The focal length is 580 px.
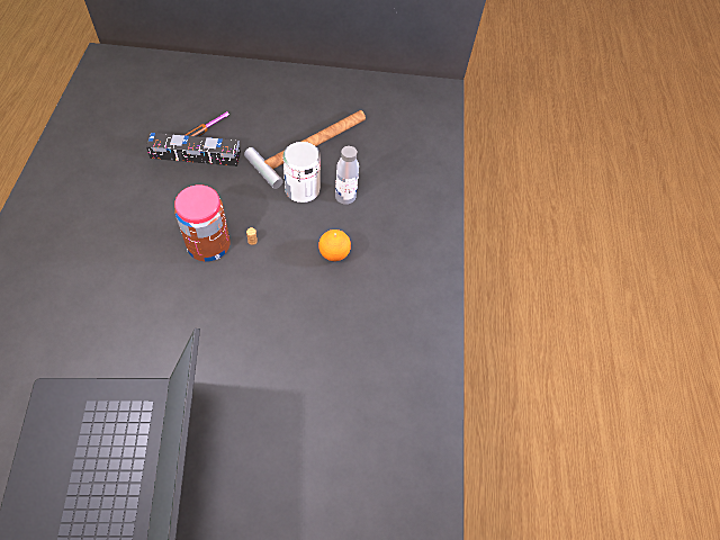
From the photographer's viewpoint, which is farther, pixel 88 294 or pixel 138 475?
pixel 88 294

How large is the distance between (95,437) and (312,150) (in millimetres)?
648

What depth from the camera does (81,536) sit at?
838mm

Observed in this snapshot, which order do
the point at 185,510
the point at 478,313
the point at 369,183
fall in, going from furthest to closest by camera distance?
the point at 478,313, the point at 369,183, the point at 185,510

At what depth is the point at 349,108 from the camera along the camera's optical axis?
1362mm

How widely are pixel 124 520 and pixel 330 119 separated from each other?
919 mm

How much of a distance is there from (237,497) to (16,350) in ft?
1.57

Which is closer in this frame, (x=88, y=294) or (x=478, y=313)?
(x=88, y=294)

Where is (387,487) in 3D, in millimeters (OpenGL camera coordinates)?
(43, -345, -922)

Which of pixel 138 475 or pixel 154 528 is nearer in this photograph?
pixel 154 528

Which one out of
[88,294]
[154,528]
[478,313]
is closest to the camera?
[154,528]

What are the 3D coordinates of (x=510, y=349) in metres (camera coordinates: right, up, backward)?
(0.478, -0.253, -1.884)

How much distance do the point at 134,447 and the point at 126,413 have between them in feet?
0.19

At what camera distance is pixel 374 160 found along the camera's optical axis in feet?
4.21

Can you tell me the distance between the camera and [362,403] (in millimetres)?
991

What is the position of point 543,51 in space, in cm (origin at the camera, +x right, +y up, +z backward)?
(83.0, 99.1, -267.8)

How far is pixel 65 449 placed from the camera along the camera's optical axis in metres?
0.90

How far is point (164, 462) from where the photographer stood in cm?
82.2

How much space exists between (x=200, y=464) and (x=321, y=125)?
78.2 centimetres

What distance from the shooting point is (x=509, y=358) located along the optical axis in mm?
1867

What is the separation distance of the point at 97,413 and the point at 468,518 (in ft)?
3.57

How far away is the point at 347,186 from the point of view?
116.3 centimetres

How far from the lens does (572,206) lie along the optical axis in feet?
7.26
